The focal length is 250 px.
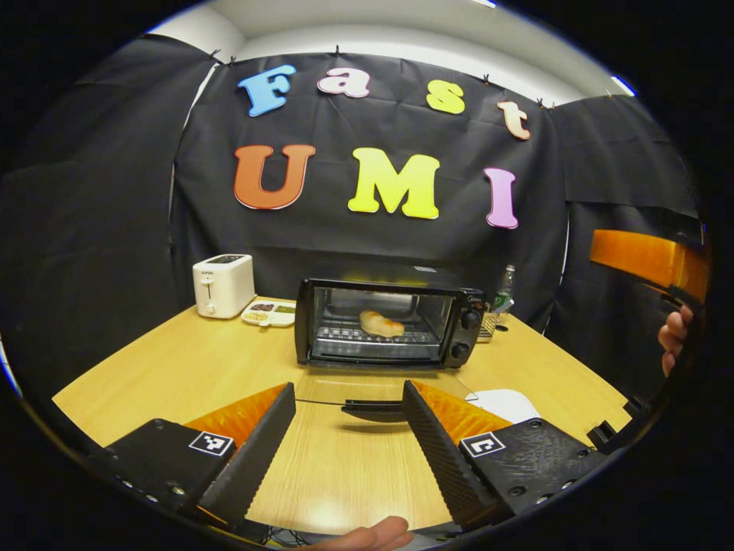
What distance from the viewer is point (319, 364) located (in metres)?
0.389

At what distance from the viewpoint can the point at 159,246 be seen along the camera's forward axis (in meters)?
0.648

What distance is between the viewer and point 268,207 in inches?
30.12

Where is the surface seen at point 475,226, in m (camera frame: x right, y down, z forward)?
(0.412, -0.208, 0.841)

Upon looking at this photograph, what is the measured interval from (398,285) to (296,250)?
533 mm

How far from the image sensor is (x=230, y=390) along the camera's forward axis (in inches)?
11.43

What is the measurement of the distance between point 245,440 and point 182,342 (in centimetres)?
46.3

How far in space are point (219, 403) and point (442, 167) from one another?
1007mm

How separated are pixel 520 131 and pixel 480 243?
74.8 cm

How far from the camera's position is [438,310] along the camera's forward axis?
17.23 inches

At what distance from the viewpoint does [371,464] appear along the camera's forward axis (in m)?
0.197

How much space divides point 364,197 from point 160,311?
2.997 feet

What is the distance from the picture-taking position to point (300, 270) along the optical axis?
81.7cm

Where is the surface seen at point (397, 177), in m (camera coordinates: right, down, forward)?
(0.114, -0.398, 0.805)

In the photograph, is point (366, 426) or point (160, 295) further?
point (160, 295)

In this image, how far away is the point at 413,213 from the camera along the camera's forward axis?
32.70 inches

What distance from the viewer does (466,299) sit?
0.376 metres

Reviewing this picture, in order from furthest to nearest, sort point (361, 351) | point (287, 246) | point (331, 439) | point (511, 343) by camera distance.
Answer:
point (287, 246), point (511, 343), point (361, 351), point (331, 439)

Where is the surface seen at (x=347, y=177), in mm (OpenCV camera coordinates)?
(-64, -388, 785)

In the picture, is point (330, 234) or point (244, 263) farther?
point (330, 234)

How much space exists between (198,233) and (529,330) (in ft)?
3.914

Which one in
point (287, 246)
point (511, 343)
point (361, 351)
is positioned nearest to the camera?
point (361, 351)

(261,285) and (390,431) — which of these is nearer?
(390,431)
